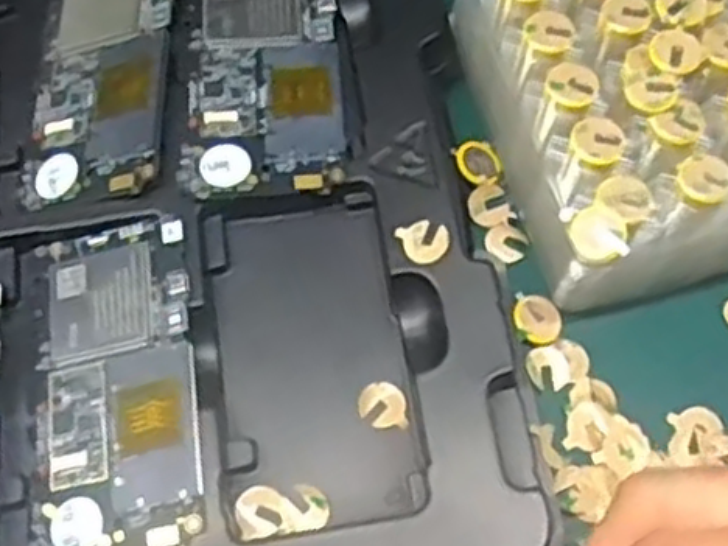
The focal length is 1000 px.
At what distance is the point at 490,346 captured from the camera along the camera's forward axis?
36.5 centimetres

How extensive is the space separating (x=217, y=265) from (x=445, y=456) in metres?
0.119

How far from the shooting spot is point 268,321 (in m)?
0.390

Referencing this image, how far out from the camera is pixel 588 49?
0.383 metres

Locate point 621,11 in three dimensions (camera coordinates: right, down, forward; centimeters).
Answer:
(10.0, -10.1, 38.4)

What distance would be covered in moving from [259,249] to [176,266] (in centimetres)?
3.5

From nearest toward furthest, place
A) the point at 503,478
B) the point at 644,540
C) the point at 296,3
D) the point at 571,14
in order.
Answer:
the point at 644,540 < the point at 503,478 < the point at 571,14 < the point at 296,3

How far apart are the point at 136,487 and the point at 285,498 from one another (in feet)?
0.174

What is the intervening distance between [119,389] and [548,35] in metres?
0.209

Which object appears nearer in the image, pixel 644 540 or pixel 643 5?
pixel 644 540

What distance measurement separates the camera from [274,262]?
0.398 m

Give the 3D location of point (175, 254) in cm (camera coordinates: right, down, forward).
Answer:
(-7.3, -0.7, 38.4)

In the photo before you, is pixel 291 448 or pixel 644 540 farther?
pixel 291 448

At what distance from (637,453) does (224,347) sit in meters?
0.160

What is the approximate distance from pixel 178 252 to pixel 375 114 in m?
0.097

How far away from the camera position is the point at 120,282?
0.385 m

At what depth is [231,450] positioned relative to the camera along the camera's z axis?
36.6 cm

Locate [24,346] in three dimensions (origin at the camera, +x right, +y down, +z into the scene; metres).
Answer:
(-0.129, 0.028, 0.383)

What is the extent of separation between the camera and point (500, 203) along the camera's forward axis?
16.30 inches

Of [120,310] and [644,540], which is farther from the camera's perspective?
[120,310]

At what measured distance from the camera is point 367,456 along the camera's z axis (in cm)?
36.7

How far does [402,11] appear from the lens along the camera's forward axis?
43.0 centimetres

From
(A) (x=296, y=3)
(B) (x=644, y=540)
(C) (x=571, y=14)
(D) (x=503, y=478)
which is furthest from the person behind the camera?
(A) (x=296, y=3)
